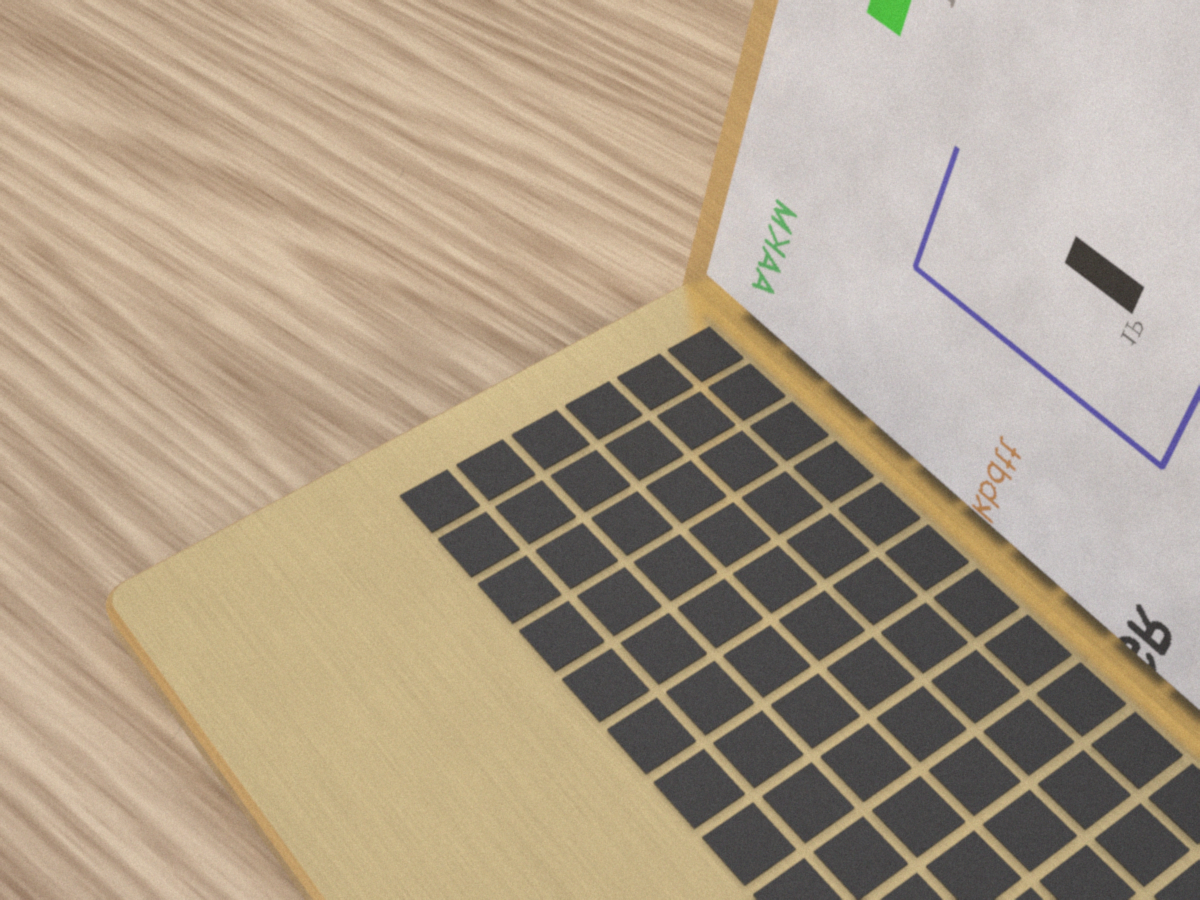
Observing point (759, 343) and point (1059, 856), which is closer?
point (1059, 856)

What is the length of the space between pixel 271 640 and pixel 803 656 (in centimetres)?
13.9

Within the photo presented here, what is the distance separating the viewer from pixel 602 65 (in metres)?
0.676

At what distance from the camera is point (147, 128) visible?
0.650 m

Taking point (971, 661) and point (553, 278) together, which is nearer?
point (971, 661)

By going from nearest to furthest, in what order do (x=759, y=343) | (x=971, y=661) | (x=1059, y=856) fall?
(x=1059, y=856) → (x=971, y=661) → (x=759, y=343)

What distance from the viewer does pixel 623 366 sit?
563 mm

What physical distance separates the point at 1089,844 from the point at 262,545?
228mm

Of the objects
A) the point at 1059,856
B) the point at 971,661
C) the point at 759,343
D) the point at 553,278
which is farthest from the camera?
the point at 553,278

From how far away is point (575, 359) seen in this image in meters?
0.564

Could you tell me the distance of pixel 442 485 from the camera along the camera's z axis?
1.740 ft

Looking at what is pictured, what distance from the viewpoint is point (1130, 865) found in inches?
17.93

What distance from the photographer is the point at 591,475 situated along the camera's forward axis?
0.533 meters

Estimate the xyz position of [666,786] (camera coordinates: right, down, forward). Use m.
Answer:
(0.016, 0.083, 0.468)

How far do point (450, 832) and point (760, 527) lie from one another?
124 millimetres

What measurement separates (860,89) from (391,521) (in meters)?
0.172

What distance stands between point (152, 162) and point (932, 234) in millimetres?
279

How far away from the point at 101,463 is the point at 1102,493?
280 mm

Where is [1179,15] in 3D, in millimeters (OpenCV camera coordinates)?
(127, -95, 418)

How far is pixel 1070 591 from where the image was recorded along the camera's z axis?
49.8 cm

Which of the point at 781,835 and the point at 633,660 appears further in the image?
the point at 633,660

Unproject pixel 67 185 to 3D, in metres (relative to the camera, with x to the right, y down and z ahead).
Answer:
(-0.176, -0.088, 0.630)

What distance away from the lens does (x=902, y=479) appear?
0.535 metres
